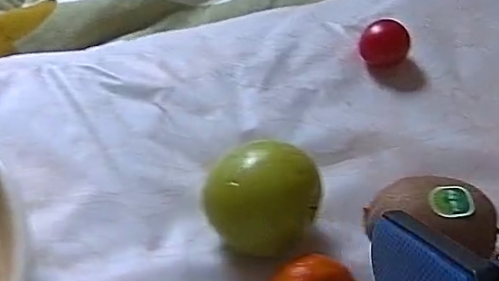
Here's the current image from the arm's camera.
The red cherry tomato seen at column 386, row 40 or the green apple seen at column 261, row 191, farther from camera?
The red cherry tomato
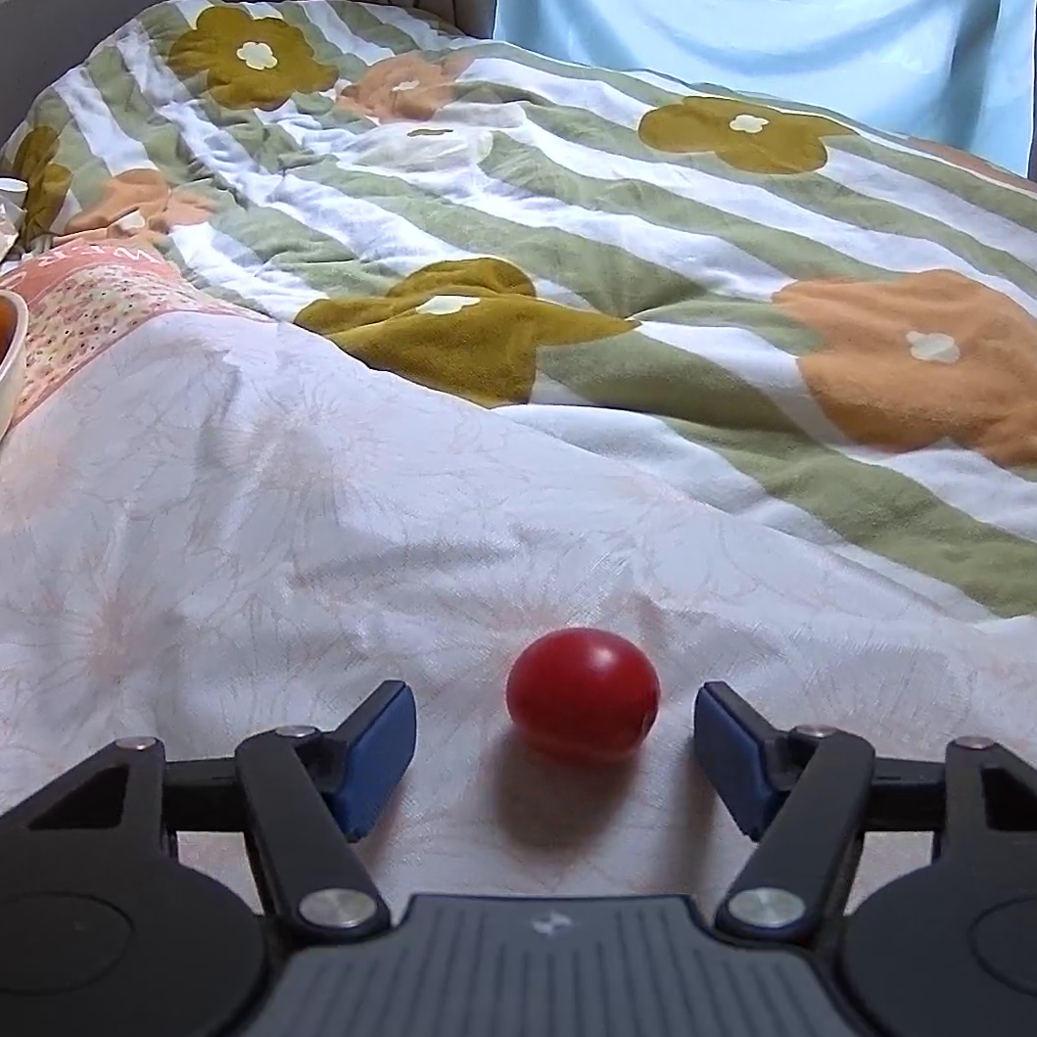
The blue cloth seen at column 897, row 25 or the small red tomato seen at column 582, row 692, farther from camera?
The blue cloth
